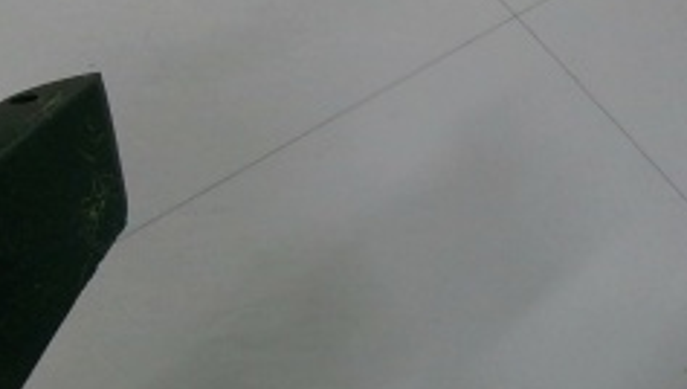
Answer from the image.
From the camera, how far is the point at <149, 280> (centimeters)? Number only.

15.2

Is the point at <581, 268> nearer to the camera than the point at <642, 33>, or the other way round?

point at <581, 268>

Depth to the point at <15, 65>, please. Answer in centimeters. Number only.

17.2

